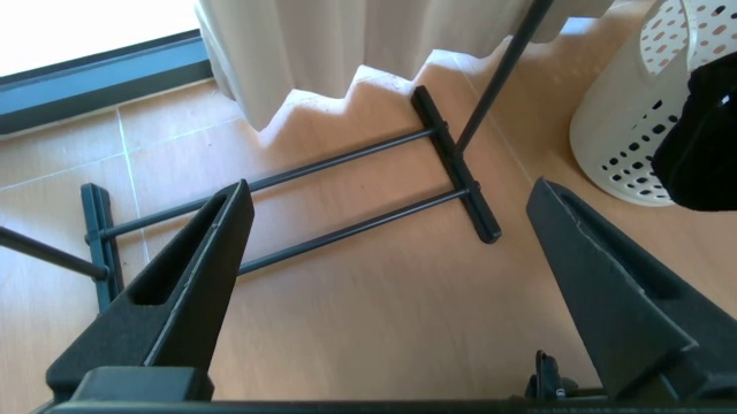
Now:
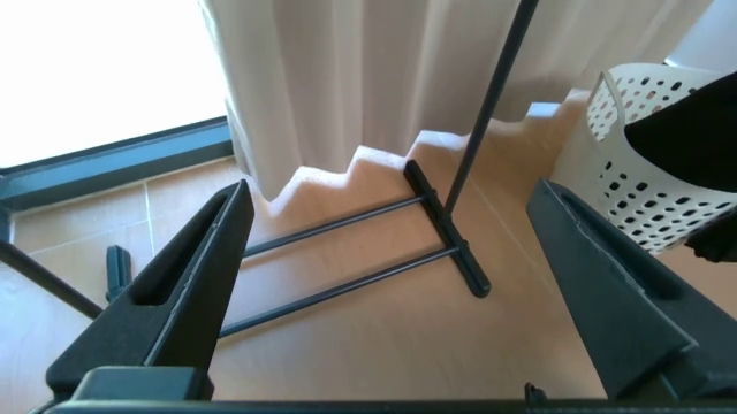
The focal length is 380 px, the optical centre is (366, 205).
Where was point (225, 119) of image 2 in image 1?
[200, 33]
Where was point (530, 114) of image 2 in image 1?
[563, 32]
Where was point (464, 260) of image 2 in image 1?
[474, 203]
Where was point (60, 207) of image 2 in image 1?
[23, 136]
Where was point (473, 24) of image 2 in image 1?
out of view
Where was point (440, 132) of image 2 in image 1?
[455, 53]
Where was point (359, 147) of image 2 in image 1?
[360, 68]
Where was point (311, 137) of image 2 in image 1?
[305, 58]
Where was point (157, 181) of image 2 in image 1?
[130, 106]
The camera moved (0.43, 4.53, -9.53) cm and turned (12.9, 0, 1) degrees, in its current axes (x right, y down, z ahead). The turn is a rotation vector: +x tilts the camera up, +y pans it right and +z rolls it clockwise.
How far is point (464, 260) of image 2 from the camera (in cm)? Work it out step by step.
Match in image 1: (474, 203)
Lens distortion: small
With the camera's turn undone = (474, 203) rotated by (-12.9, 0, -1) degrees = (477, 288)
Parallax in y = 288 - 260 = 28 px
Pixels from centre = 288 - 205 = 83 px
Depth = (focal length × move down - pixels from centre × move ahead) / parallax = (380 × 4.53 - 83 × (-9.53)) / 28 = (1721.4 - (-790.99)) / 28 = 2512.39 / 28 = 89.7 cm
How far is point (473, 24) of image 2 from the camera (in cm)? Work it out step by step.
Match in image 1: out of view, so can't triangulate
Depth ≈ 85.1 cm
